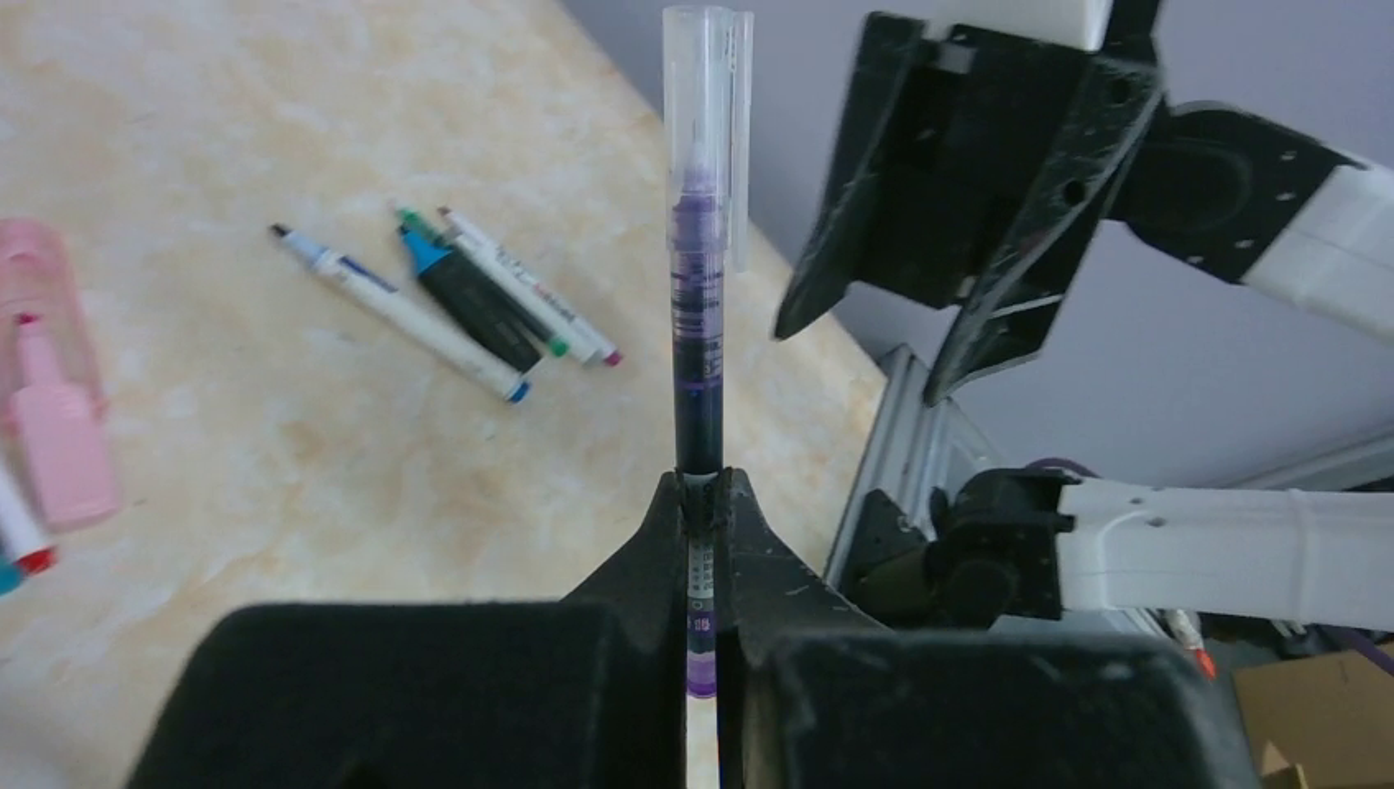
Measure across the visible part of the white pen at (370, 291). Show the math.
Actual size ≈ 13.9 cm
Edge pixels: (272, 226), (525, 394)
Apparent size = √((525 - 272)² + (394 - 226)²) = 304 px
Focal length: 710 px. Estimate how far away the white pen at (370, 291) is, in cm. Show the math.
Distance = focal length × actual size / apparent size = 710 × 13.9 / 304 = 32.5 cm
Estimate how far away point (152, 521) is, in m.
0.252
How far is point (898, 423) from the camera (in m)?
0.644
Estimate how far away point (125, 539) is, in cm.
24.5
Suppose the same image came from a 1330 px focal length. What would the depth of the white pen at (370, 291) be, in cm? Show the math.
Distance = focal length × actual size / apparent size = 1330 × 13.9 / 304 = 60.8 cm
